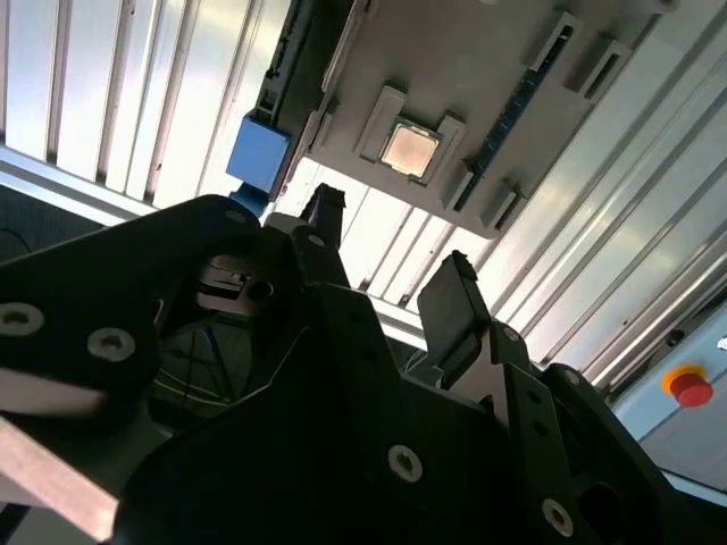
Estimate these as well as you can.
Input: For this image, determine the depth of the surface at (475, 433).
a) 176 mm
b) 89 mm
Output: b
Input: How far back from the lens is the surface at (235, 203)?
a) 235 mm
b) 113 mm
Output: b
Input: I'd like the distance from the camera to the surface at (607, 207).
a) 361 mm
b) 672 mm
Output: a
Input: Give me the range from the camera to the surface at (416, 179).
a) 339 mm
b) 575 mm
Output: a
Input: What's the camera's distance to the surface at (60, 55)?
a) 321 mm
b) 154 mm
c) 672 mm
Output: a
